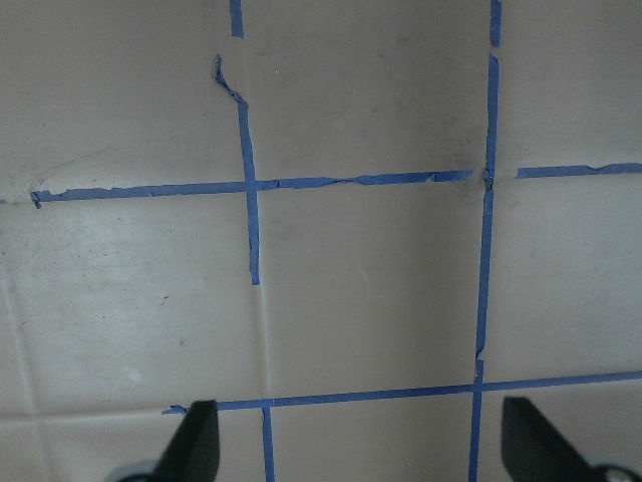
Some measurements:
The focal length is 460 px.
- For this image, determine the depth of the point at (425, 138). [centimetres]
- roughly 45.2 centimetres
- Estimate how far from the lens the point at (3, 409) is. [centimetres]
- roughly 49.0 centimetres
- Using depth, how far is the point at (274, 217) from the point at (3, 409)? [centimetres]
- roughly 35.7 centimetres
- I want to know how far the point at (65, 252) is from the point at (425, 138). [centimetres]
- roughly 37.0 centimetres
- How far back from the lens is the point at (274, 217)? [centimetres]
- roughly 46.1 centimetres
